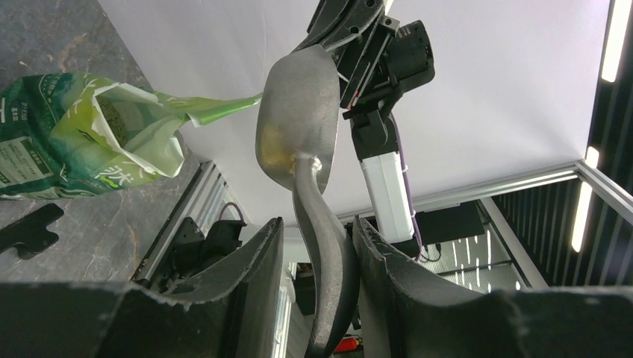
Input: Relative to where the hand is now, is the grey metal scoop left or right?
a. right
b. left
Output: b
Input: I need to center on the bag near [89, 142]. Shift left or right?
a. right
b. left
Output: b
Input: Distance from the jaw tips to the grey metal scoop along the approach axis?
a. 51mm
b. 116mm
c. 77mm
Output: a
Input: How far away along the pointing direction is the bag from the gripper fingertips?
a. 152mm
b. 654mm
c. 73mm
d. 315mm
Output: a
